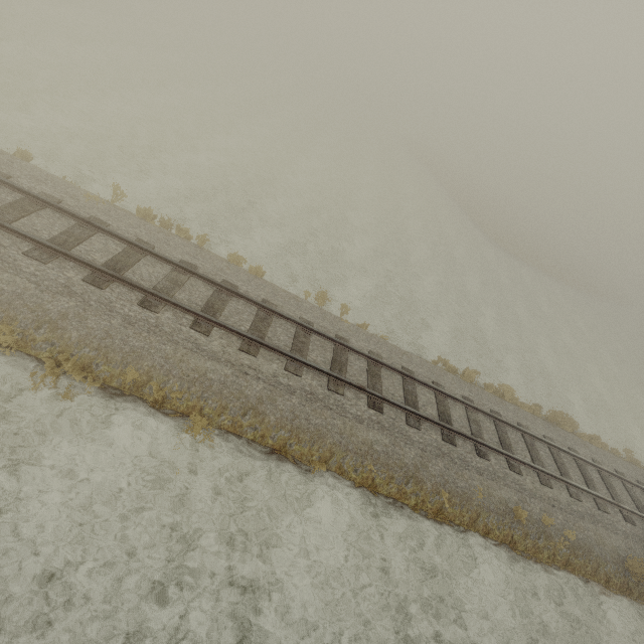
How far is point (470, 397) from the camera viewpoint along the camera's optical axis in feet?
42.0

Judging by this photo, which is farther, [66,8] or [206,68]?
[206,68]

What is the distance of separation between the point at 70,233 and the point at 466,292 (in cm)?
2237

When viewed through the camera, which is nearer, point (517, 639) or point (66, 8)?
point (517, 639)

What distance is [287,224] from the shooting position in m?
17.5

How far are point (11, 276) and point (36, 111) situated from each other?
39.3 ft

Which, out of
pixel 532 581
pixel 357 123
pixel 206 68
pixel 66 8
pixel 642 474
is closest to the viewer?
pixel 532 581

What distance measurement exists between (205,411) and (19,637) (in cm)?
435

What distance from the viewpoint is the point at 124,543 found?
237 inches

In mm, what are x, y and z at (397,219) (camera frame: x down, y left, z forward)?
(-8653, -6437, 27281)

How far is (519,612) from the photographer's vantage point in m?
8.67

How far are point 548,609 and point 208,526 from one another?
390 inches

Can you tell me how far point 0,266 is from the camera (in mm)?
7570

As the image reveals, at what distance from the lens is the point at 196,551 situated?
643 centimetres

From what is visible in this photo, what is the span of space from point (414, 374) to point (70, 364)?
1028cm

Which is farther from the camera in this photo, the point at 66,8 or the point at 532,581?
the point at 66,8

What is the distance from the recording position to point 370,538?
8.18 meters

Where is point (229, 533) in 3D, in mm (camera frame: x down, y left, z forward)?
(4535, 1971, 6895)

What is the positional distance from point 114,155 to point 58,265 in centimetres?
926

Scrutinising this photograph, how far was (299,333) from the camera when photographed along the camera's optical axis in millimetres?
10570

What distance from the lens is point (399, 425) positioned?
9.99 m

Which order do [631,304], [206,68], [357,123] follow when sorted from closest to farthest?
[206,68] < [357,123] < [631,304]
